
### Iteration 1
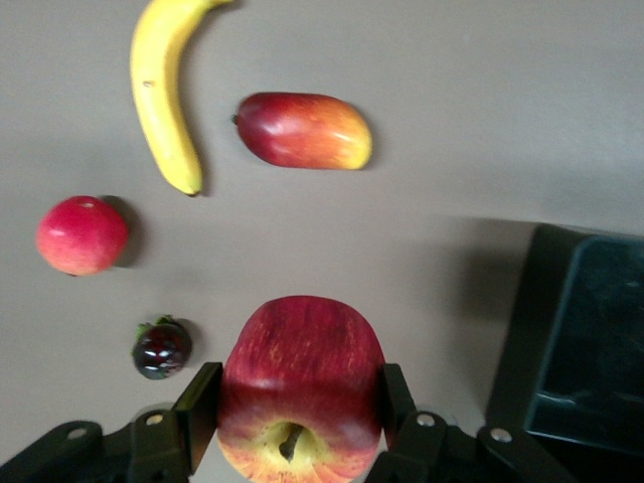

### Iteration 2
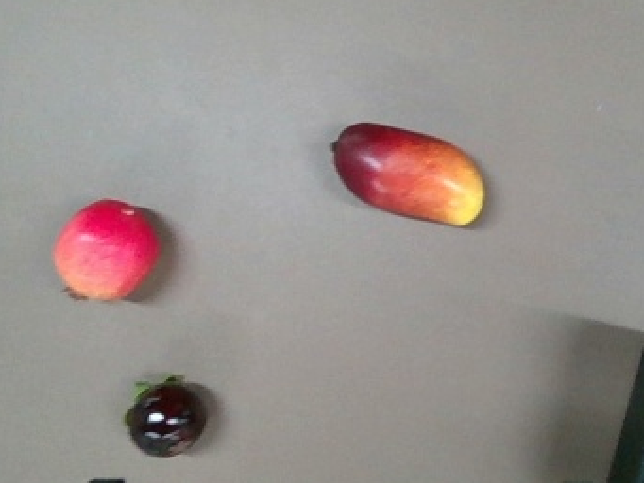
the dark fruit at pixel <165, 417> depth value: 58.8 centimetres
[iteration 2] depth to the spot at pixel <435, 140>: 55.2 centimetres
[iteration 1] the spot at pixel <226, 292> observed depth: 42.7 centimetres
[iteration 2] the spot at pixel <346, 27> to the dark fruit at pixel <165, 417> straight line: 34.7 centimetres
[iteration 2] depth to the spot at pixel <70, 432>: 65.5 centimetres
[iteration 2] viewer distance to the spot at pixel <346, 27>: 60.4 centimetres
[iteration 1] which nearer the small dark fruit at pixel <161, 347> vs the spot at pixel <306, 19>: the spot at pixel <306, 19>
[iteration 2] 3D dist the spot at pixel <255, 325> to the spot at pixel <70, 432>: 19.1 centimetres
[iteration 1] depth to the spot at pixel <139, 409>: 48.6 centimetres
